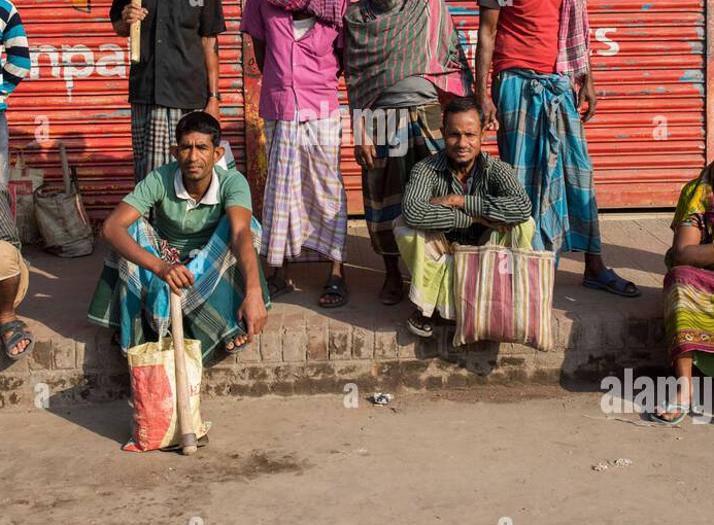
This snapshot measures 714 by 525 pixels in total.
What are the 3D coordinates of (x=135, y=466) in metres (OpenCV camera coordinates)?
(-0.80, 0.74, 4.00)

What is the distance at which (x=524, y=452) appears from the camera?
4.08 metres

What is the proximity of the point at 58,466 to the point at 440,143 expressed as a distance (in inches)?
87.2

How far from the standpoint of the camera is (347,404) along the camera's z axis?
4640mm

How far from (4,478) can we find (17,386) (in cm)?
83

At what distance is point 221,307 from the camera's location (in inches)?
176

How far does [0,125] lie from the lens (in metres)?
5.07

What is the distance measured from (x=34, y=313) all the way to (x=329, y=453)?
1769 mm

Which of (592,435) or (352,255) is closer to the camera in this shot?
(592,435)

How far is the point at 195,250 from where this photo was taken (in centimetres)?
453

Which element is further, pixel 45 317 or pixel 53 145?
pixel 53 145

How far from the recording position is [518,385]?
4.77 m

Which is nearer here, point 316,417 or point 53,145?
point 316,417

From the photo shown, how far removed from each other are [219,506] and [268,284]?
70.6 inches

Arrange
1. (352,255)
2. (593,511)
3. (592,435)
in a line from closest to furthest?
(593,511), (592,435), (352,255)

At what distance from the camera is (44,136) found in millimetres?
6774

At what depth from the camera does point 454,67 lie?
16.8 ft

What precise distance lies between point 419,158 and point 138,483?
2.04m

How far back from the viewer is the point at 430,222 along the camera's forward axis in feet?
14.9

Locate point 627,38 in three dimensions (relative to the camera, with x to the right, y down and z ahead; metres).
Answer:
(1.72, -1.42, 6.80)

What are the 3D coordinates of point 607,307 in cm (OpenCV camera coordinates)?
(113, 20, 493)

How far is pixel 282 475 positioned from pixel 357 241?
2.71 m

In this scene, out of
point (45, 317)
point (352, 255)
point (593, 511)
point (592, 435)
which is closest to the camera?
point (593, 511)
